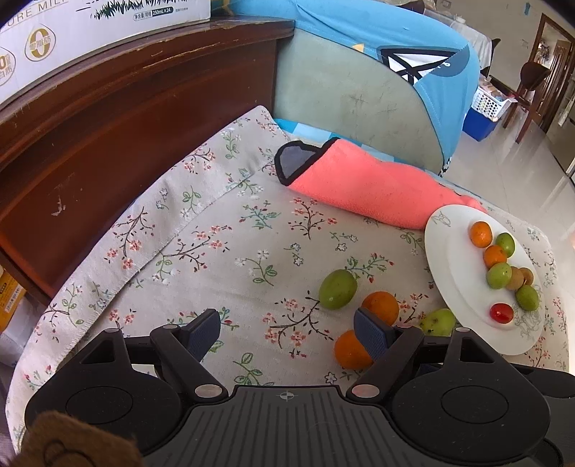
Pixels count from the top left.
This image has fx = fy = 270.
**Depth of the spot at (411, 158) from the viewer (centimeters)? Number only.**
39.7

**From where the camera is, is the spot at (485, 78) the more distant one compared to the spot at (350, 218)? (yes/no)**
Yes.

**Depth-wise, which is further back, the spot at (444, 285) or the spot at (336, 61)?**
spot at (336, 61)

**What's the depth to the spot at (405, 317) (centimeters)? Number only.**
21.9

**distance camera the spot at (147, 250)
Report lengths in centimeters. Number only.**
22.7

